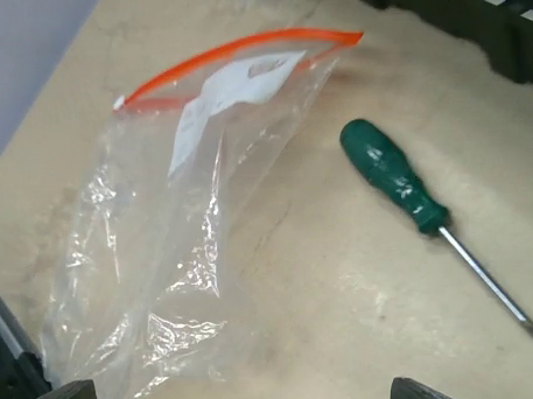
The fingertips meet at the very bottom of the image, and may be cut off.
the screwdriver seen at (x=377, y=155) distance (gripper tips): 19.1cm
